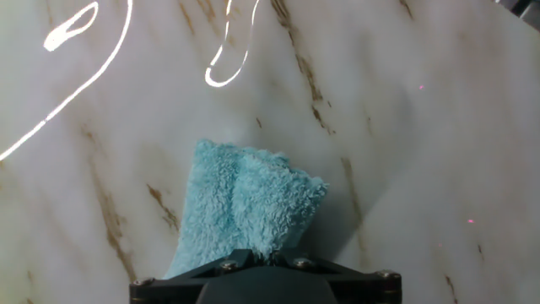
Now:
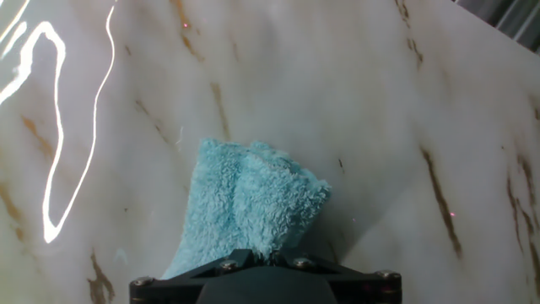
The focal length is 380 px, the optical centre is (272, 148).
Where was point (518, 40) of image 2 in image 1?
out of view
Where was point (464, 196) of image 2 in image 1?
out of view
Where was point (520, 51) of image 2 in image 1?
out of view
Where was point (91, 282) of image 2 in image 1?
out of view
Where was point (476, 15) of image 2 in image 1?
out of view
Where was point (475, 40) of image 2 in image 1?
out of view
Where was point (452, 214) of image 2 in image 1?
out of view
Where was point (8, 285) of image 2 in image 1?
out of view
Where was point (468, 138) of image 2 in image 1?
out of view
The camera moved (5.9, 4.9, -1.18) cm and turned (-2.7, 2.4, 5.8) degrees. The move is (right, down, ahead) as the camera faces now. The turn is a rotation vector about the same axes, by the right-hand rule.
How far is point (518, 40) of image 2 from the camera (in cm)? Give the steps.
Same point in image 1: out of view, so can't triangulate
Depth by eye ≈ 31.1 cm
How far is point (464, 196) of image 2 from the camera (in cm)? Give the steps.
Same point in image 1: out of view, so can't triangulate
Depth by eye ≈ 30.1 cm
